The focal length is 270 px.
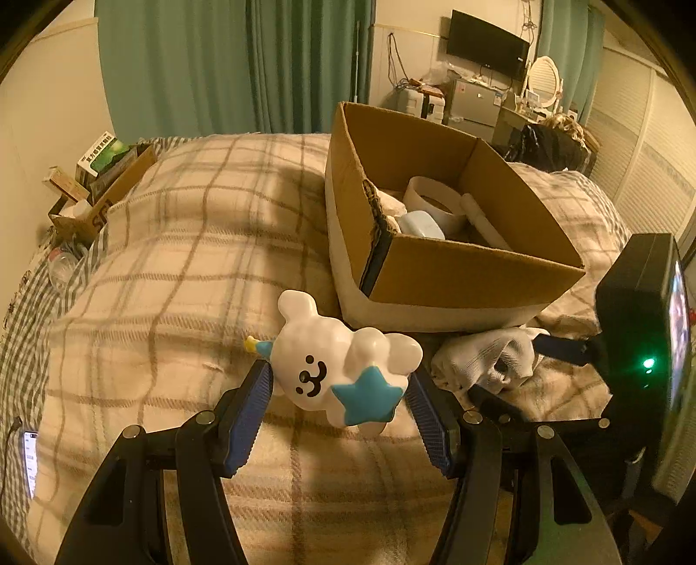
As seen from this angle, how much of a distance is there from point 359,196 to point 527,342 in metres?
0.154

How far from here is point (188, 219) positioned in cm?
20.6

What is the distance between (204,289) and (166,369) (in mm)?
59

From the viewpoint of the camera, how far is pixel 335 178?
0.665ft

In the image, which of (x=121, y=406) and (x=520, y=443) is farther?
(x=121, y=406)

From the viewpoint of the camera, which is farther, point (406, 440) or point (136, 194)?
point (136, 194)

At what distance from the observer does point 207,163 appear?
0.798ft

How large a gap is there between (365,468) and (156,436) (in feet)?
0.341

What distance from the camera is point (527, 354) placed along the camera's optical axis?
15.5 centimetres

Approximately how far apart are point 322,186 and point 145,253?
0.205m

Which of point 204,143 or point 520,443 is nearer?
point 520,443

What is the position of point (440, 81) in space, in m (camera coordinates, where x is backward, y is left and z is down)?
(-1.369, -0.750, -1.586)

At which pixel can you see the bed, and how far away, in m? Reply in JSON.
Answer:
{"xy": [174, 243], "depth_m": 0.193}

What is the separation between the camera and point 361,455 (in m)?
0.131

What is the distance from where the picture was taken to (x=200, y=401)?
12.4 centimetres

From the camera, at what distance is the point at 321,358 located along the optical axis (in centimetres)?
10.1

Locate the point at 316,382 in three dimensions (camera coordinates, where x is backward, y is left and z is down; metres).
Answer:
(-0.102, 0.009, 0.033)

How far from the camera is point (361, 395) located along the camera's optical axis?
9.8cm
